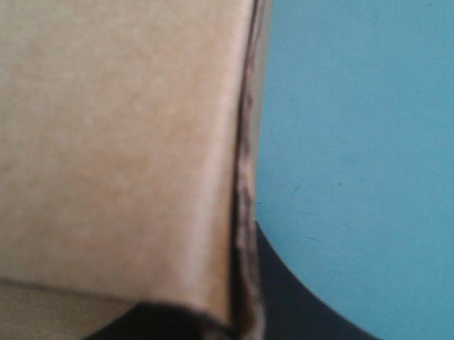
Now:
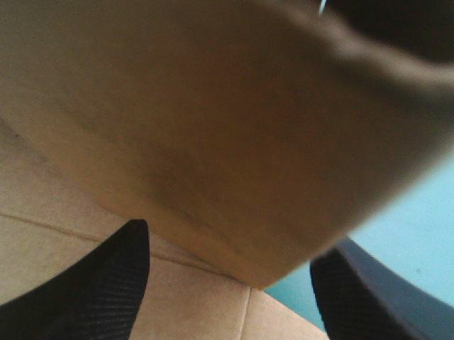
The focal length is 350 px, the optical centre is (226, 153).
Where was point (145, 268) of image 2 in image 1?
on the gripper
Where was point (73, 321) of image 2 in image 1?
on the gripper
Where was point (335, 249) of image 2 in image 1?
on the gripper
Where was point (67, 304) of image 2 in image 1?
on the gripper
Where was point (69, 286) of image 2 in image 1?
on the gripper
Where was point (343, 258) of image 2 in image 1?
on the gripper
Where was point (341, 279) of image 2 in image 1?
on the gripper
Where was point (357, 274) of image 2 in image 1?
on the gripper
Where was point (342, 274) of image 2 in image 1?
on the gripper
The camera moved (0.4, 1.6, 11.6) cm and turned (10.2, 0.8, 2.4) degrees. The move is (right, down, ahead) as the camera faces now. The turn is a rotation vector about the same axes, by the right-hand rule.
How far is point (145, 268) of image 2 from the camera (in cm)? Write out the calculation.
Same point in image 1: it moves with the camera, so can't triangulate
Estimated depth ~ 11.8 cm
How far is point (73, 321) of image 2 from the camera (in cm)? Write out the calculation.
Same point in image 1: it moves with the camera, so can't triangulate
Estimated depth ~ 6.6 cm
